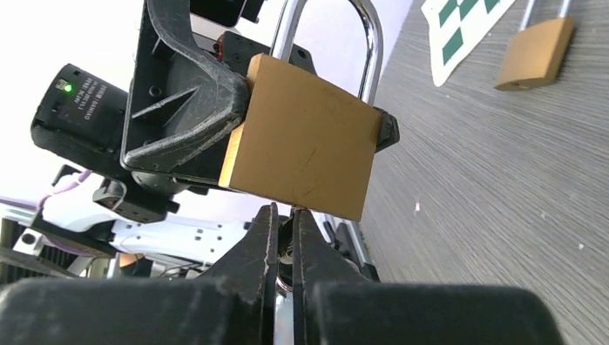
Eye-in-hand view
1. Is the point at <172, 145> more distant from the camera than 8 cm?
Yes
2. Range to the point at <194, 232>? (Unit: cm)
About 49.8 cm from the camera.
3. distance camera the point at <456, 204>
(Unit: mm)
Roughly 347 mm.
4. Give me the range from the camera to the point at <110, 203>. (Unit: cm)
Close to 32.9 cm.
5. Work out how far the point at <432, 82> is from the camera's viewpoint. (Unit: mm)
Roughly 467 mm from the viewpoint.
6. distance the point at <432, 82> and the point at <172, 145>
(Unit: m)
That's roughly 0.392 m.
